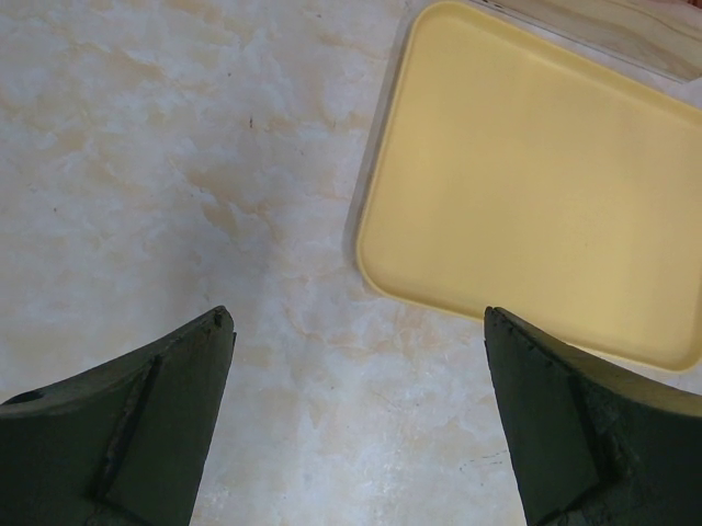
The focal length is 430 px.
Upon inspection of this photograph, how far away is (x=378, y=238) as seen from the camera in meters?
0.297

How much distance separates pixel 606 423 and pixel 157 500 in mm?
95

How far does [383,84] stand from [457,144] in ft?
0.226

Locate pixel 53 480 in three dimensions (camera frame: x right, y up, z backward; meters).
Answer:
(-0.048, -0.034, -0.066)

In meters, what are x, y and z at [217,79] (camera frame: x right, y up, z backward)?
(-0.091, 0.120, -0.278)

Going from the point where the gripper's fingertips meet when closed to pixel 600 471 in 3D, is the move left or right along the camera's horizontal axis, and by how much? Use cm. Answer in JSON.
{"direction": "right", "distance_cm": 4.1}

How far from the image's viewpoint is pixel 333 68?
0.973ft

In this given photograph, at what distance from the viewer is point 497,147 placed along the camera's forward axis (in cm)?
32.3

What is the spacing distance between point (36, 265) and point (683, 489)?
30.1 cm

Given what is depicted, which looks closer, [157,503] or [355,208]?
[157,503]

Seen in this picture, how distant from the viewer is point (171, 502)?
0.104 meters

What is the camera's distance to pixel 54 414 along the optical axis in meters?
0.067

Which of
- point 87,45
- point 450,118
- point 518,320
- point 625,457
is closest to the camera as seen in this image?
point 625,457

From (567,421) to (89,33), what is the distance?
12.68 inches

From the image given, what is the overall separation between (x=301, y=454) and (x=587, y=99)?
347 millimetres

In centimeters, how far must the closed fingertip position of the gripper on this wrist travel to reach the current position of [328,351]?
14.5

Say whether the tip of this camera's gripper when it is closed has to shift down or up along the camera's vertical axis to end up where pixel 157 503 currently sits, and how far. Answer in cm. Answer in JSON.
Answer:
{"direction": "down", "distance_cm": 3.6}

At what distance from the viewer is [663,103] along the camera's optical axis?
356mm

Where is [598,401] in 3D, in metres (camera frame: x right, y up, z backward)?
(0.042, -0.024, -0.074)

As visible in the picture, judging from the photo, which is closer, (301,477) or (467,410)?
(301,477)

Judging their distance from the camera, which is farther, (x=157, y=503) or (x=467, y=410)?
(x=467, y=410)

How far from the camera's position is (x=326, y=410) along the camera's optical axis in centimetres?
28.5

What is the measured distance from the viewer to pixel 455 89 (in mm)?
317

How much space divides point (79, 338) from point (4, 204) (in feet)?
0.289

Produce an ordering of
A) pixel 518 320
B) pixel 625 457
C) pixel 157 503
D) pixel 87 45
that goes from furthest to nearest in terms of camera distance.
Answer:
1. pixel 87 45
2. pixel 518 320
3. pixel 157 503
4. pixel 625 457

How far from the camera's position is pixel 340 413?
28.7 centimetres

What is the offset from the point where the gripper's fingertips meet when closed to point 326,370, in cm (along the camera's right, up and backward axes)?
(-2.1, -5.2, -13.7)
